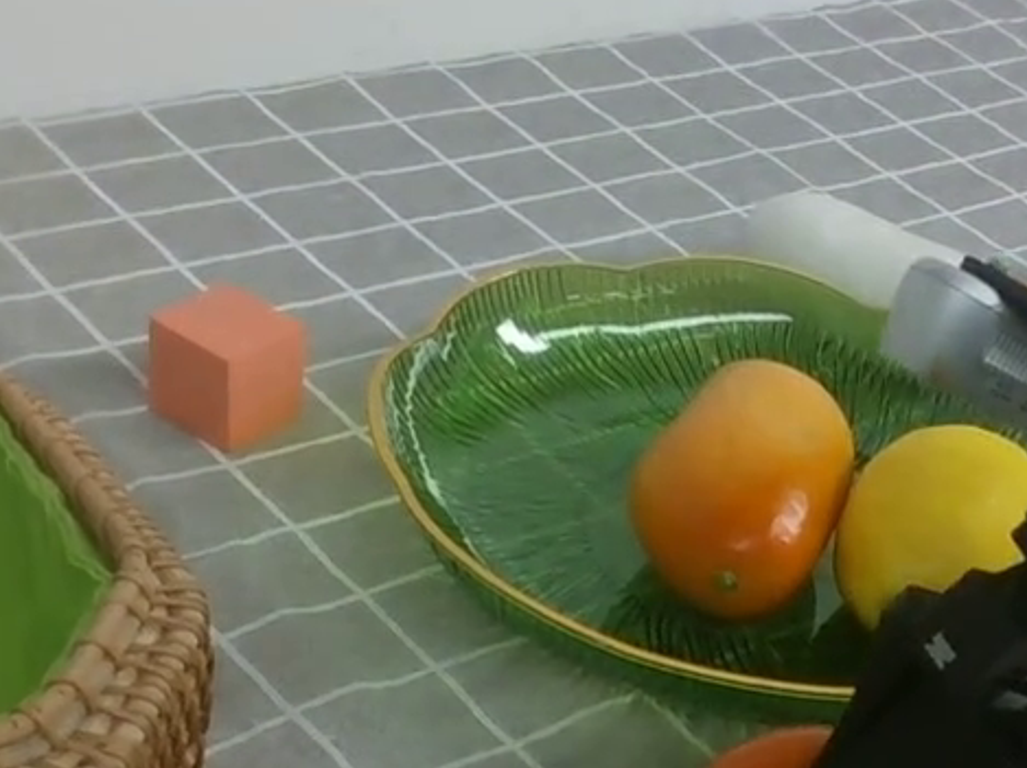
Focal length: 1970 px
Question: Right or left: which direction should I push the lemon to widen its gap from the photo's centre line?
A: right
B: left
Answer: A

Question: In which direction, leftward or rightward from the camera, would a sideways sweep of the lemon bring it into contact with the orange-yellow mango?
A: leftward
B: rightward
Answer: A

